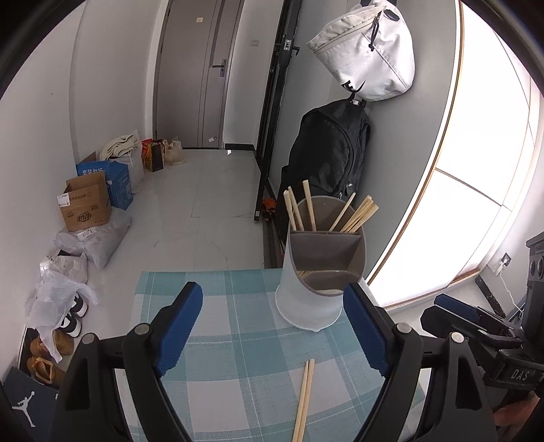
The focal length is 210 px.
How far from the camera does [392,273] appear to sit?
52.5 cm

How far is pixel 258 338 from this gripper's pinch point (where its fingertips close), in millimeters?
194

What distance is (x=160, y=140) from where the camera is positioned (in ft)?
5.20

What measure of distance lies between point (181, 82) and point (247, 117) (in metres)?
0.88

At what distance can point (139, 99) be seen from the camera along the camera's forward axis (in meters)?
1.46

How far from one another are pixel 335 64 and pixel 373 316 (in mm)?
447

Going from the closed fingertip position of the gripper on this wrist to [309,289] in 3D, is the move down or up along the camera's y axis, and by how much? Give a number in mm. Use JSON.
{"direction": "down", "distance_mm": 33}

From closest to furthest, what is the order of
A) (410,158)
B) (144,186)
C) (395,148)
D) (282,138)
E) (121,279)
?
(410,158), (395,148), (121,279), (282,138), (144,186)

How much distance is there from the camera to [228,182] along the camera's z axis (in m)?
1.58

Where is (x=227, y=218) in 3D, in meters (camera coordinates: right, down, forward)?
(-0.260, -0.078, 1.208)

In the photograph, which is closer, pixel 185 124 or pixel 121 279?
pixel 121 279

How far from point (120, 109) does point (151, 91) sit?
2.190ft

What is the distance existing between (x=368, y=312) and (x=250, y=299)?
0.913 feet

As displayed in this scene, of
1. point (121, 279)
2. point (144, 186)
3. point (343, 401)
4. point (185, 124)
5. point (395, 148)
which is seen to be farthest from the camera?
point (185, 124)

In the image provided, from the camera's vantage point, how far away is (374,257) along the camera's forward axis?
0.47 metres

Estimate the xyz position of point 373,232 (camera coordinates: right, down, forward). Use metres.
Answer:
(0.253, 0.002, 0.479)

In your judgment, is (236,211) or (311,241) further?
(236,211)

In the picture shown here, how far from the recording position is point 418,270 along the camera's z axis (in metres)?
0.57

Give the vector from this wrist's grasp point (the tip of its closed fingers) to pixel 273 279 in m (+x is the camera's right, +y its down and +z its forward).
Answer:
(0.004, 0.053, 0.247)

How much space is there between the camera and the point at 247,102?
6.481 feet

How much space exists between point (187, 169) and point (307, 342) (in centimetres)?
175.3

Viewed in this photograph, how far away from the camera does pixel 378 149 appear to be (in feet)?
1.45

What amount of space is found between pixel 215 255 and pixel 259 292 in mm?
660

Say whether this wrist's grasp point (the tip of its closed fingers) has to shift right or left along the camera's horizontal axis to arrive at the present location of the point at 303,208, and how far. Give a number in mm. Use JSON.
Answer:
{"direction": "right", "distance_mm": 43}

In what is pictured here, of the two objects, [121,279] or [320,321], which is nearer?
[320,321]

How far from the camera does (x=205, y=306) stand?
1.007 ft

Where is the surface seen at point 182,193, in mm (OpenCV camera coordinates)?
(-629, -273, 1361)
